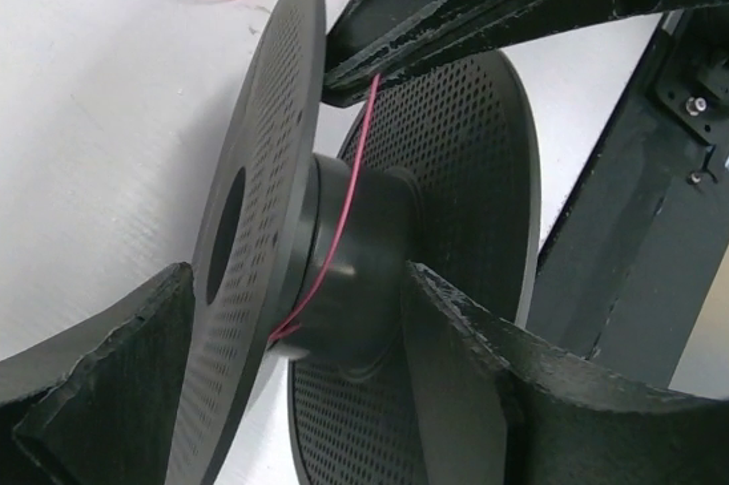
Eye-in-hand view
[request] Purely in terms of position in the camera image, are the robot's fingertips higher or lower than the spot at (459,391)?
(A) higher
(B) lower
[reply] A
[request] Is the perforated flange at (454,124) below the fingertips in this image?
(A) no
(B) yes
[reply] A
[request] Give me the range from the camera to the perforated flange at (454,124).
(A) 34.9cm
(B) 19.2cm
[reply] B
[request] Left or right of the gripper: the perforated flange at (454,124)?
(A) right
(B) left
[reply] A
